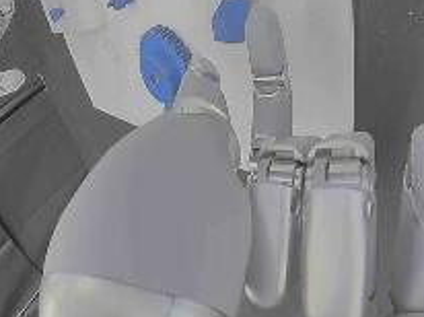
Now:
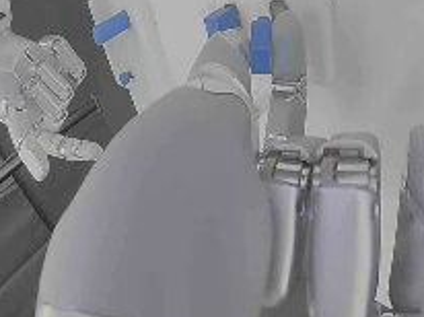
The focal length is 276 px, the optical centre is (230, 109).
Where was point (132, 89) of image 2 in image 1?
[65, 31]
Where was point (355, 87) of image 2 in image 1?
out of view
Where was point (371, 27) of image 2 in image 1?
out of view
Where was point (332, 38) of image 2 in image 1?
out of view
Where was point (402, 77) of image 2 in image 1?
out of view
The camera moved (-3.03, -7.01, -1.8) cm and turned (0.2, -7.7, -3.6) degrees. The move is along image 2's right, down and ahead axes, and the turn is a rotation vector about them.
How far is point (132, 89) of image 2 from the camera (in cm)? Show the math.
In image 1: (65, 31)
Lens distortion: too large to triangulate
Depth ≈ 35.0 cm
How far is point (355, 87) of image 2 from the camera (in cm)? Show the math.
In image 1: out of view, so can't triangulate
Depth ≈ 13.6 cm
